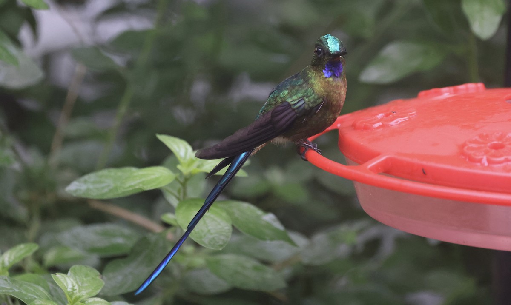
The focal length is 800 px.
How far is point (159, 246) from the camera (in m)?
0.44
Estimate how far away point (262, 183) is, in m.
0.64
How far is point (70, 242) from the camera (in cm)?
46.1
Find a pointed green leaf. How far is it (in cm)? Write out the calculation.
Pixel: (120, 181)
Edges: (66, 189), (175, 175)
Apparent size = sqrt((175 - 66)^2 + (189 - 175)^2) = 110 px
Actual size ≈ 5.8 cm
Depth = focal length * actual size / apparent size = 800 * 5.8 / 110 = 42.2 cm
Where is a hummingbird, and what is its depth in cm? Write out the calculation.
Pixel: (280, 123)
Edges: (135, 293), (345, 48)
Apparent size = sqrt((345 - 135)^2 + (293 - 48)^2) = 323 px
Actual size ≈ 17.7 cm
Depth = focal length * actual size / apparent size = 800 * 17.7 / 323 = 43.8 cm
